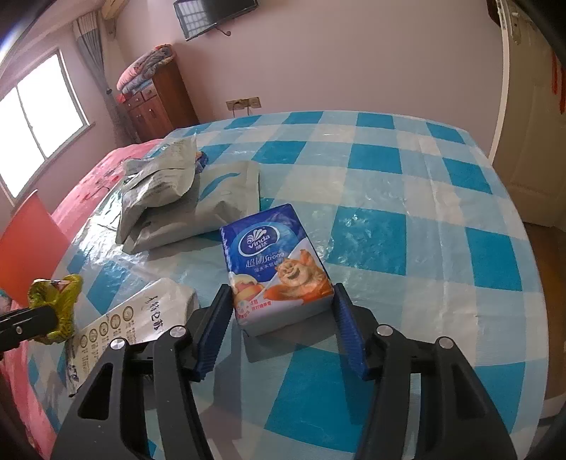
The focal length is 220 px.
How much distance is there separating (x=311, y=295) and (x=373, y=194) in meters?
0.116

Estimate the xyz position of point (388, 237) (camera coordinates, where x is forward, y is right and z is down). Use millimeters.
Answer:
(146, 75, 2)

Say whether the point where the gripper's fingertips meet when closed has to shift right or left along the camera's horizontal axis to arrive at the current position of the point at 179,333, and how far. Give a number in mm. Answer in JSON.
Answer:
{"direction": "left", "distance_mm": 42}

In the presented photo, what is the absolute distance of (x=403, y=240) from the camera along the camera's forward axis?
5.59 inches

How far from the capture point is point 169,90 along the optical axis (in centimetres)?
144.1

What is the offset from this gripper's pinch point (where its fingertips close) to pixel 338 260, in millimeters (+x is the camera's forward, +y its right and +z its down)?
(13, 34, -19)

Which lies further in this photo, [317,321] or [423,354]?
[317,321]

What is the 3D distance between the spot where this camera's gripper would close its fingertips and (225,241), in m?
0.051

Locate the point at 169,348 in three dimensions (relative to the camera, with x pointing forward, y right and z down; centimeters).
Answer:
(6.2, -4.1, 4.0)

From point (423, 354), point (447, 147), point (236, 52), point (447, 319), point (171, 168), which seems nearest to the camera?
point (423, 354)

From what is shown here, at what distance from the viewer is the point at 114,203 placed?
27.1cm

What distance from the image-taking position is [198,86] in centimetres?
149.9

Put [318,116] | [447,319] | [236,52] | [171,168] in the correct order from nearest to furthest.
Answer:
[447,319] < [171,168] < [318,116] < [236,52]

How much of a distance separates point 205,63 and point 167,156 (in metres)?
1.786

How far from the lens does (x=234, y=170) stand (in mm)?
207

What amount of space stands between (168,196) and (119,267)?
101 mm

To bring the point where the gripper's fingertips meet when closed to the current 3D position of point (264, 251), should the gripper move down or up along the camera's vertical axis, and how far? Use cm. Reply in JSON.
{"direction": "up", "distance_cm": 2.6}

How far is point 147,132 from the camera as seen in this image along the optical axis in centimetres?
187.6

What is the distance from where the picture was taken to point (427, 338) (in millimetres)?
95

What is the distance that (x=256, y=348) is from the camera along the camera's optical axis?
0.374ft

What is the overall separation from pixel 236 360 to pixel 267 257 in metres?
0.065

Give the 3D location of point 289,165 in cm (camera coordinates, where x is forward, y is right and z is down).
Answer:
(22.7, 0.5, -7.5)

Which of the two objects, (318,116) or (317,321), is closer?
(317,321)

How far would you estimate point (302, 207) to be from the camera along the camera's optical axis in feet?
0.595

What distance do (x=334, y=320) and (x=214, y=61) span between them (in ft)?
6.146

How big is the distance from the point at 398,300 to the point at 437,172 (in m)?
0.153

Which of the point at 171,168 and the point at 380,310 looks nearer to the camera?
the point at 380,310
